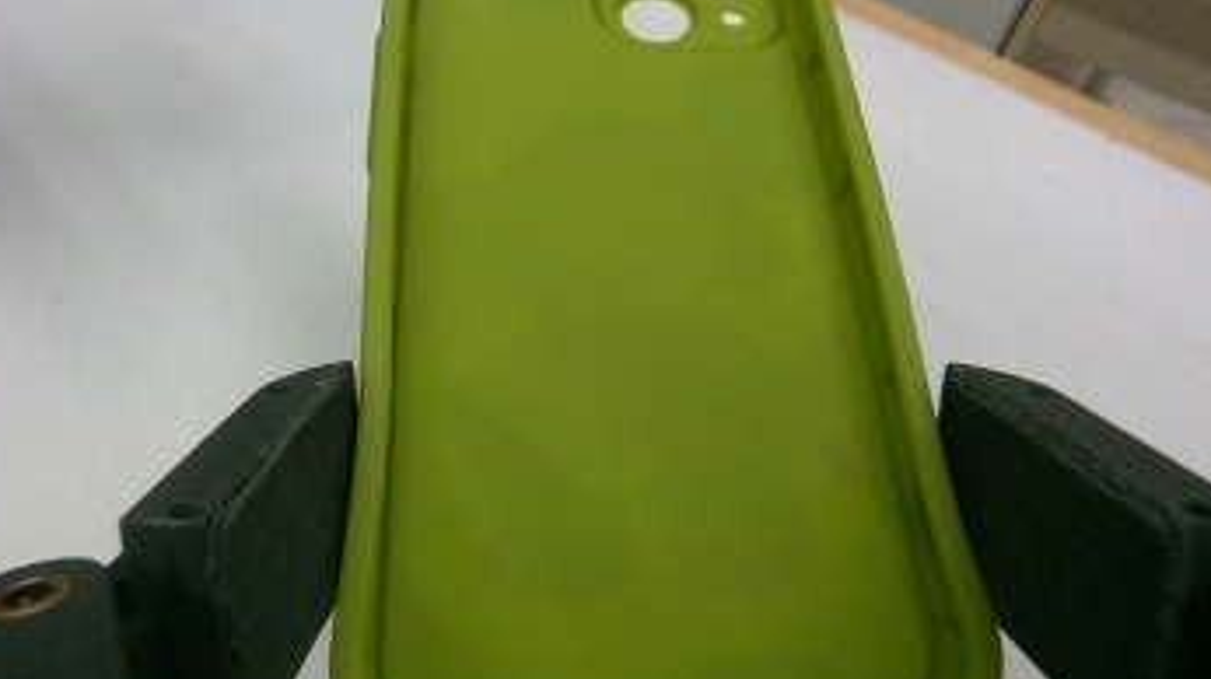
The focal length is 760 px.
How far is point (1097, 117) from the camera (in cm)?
40.0
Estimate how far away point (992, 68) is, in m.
0.426
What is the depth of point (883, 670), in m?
0.080
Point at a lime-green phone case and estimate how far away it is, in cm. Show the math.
Pixel: (659, 593)
Opposite edges: (365, 358), (918, 358)
Apparent size = 918 − 365 = 553 px
Physical size ≈ 6.5 cm
Depth = focal length × physical size / apparent size = 760 × 6.5 / 553 = 8.9 cm
